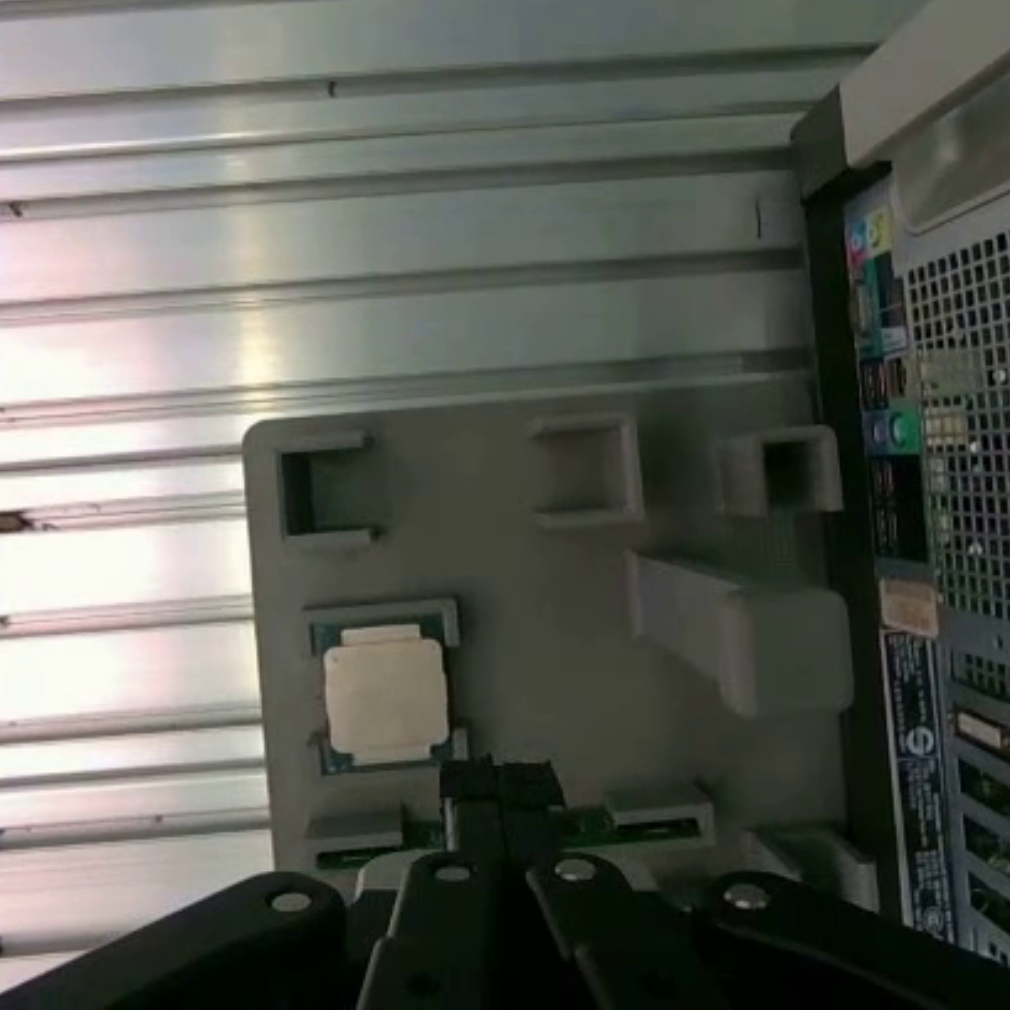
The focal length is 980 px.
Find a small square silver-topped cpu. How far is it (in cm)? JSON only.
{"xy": [386, 702], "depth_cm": 35.0}
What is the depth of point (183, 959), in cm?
9.4
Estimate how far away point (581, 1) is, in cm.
38.4
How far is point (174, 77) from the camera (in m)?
0.380
